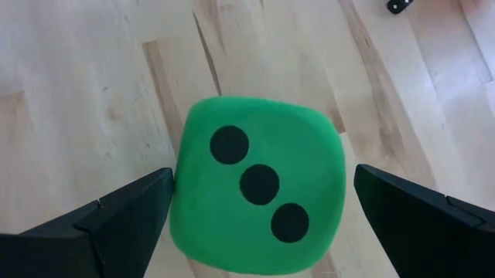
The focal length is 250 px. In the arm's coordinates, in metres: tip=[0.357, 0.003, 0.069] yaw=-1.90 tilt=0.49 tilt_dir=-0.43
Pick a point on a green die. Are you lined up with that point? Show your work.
Green die: at (255, 208)
Spot straight below the gripper: (270, 180)
Offset right in the picture ≈ -0.006 m
Offset up in the picture ≈ -0.013 m
Picture right, in the arm's axes = (cos(yaw), sin(yaw)) = (cos(-1.90), sin(-1.90)) = (-0.323, -0.946)
Picture up, in the arm's axes = (-sin(yaw), cos(yaw)) = (0.946, -0.323)
Move = offset right × picture right + offset up × picture up = -0.006 × (-0.323, -0.946) + (-0.013) × (0.946, -0.323) = (-0.010, 0.010) m
New position = tip + move = (0.357, 0.003) + (-0.010, 0.010) = (0.347, 0.013) m
Length of the move = √((-0.010)² + 0.010²) = 0.014 m
Lined up (within 0.02 m)? 0.014 < 0.02, so yes
